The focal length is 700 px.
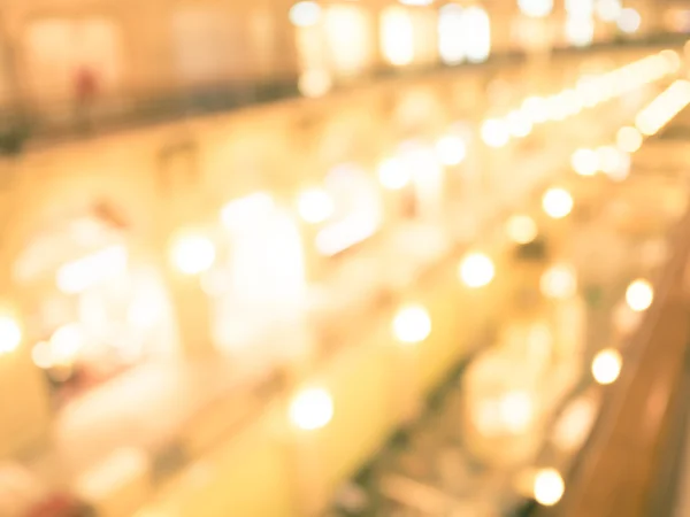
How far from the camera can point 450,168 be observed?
49.6 feet

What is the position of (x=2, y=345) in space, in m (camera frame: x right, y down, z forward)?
(-3.08, 0.78, 6.33)

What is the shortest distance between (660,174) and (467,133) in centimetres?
408

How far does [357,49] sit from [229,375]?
6.69 m

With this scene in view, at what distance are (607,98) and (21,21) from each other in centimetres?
2351

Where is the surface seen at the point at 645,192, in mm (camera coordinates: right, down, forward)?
(6022, -1324, 14102)

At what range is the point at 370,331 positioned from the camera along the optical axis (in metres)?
8.91

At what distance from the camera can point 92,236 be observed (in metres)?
7.57

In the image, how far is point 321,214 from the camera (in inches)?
417

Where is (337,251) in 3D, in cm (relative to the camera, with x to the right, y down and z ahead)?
(-12, -12, 1139)

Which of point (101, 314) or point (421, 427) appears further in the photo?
point (421, 427)

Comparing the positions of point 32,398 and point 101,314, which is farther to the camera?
point 101,314

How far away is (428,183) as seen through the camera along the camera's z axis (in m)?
14.3

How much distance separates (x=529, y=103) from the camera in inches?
741

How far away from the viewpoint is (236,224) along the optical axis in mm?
9281

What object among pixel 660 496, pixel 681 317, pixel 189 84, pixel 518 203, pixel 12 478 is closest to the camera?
pixel 660 496

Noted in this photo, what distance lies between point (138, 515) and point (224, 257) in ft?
13.8

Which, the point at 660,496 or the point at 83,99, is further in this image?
the point at 83,99

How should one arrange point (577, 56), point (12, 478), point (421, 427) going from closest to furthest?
point (12, 478)
point (421, 427)
point (577, 56)

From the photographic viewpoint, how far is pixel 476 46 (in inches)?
649

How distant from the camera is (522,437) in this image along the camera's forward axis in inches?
376

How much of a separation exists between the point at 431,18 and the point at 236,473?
10190 mm

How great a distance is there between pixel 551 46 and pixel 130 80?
54.1 ft
